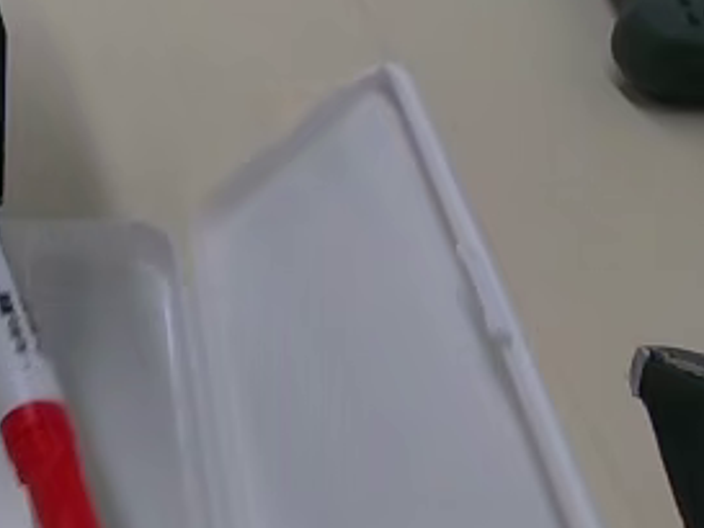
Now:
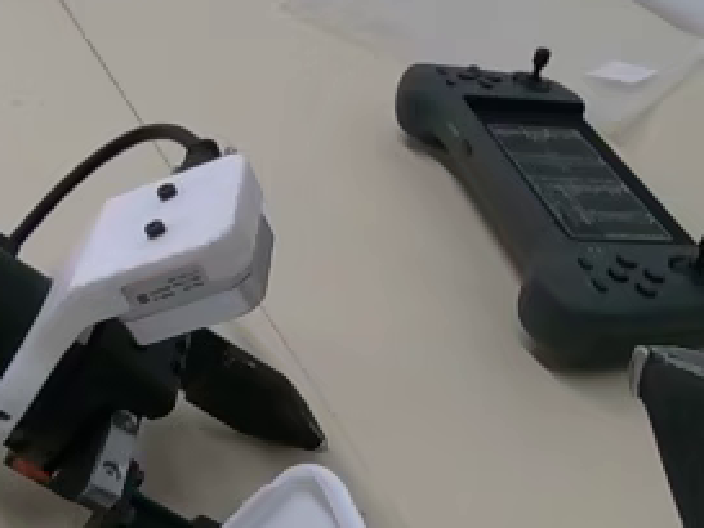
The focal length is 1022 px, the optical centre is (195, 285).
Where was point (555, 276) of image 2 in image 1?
[652, 9]
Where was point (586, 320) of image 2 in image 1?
[676, 51]
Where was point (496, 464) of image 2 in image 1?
[563, 166]
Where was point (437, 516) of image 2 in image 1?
[500, 195]
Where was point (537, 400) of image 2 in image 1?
[614, 123]
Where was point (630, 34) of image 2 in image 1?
out of view
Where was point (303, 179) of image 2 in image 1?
out of view
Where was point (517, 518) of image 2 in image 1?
[573, 208]
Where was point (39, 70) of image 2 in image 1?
out of view
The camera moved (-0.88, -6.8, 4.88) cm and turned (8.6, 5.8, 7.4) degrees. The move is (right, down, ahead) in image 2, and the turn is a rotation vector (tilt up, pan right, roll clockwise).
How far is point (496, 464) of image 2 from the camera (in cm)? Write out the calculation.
Same point in image 1: (563, 166)
Lens distortion: small
Without the rotation = (563, 166) rotated by (-8.6, -5.8, -7.4) degrees = (439, 283)
Parallax in y = 283 - 464 = -181 px
Pixels from centre = 283 - 285 = -2 px
Depth = (focal length * move down - pixels from centre * move ahead) / parallax = (1022 * (-6.8) - (-2) * 4.88) / (-181) = (-6949.6 - (-9.76)) / (-181) = -6939.84 / (-181) = 38.3 cm
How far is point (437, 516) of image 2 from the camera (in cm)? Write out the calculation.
Same point in image 1: (500, 195)
Lens distortion: small
Without the rotation = (500, 195) rotated by (-8.6, -5.8, -7.4) degrees = (385, 318)
Parallax in y = 318 - 516 = -198 px
Pixels from centre = 318 - 285 = 33 px
Depth = (focal length * move down - pixels from centre * move ahead) / parallax = (1022 * (-6.8) - 33 * 4.88) / (-198) = (-6949.6 - 161.04) / (-198) = -7110.64 / (-198) = 35.9 cm
